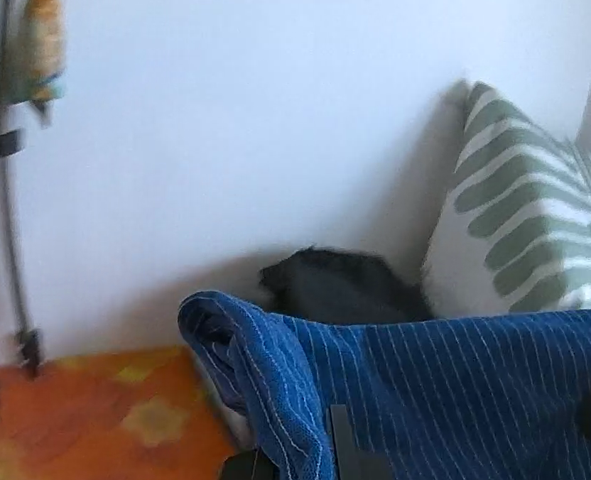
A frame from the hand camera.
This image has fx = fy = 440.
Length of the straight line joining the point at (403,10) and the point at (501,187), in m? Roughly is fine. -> 0.27
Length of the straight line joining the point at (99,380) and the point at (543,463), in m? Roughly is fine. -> 0.43
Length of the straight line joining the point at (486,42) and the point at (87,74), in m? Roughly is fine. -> 0.56
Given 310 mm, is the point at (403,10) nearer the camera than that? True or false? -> false
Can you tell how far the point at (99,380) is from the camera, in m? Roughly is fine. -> 0.41
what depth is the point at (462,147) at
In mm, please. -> 586
